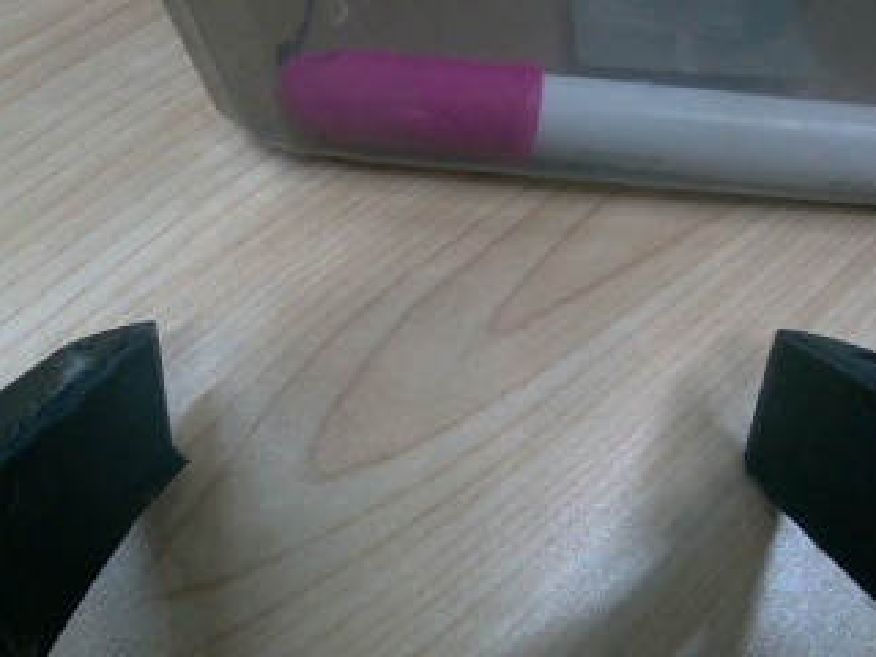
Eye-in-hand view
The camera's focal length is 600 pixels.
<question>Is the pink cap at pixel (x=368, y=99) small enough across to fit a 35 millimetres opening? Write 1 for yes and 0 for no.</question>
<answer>1</answer>
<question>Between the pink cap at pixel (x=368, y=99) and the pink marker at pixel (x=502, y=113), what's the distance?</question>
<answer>Around 24 millimetres, point to point.</answer>
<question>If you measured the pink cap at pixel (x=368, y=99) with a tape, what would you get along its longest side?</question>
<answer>45 millimetres.</answer>
